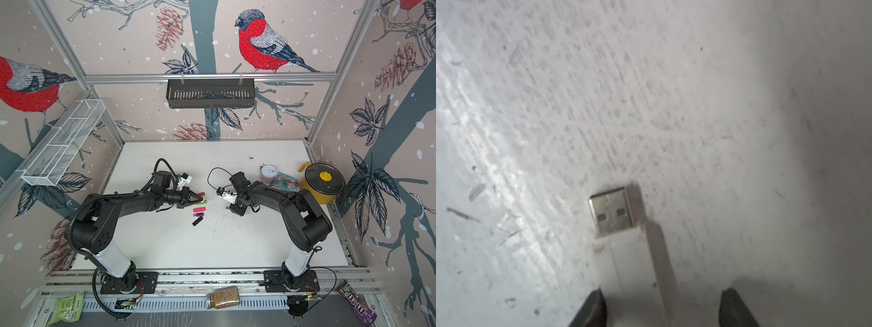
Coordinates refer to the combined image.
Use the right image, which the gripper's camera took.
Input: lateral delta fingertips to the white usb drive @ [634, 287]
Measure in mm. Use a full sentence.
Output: Compared with the fingertips, the white usb drive @ [634, 287] sits off to the side by 10mm to the left.
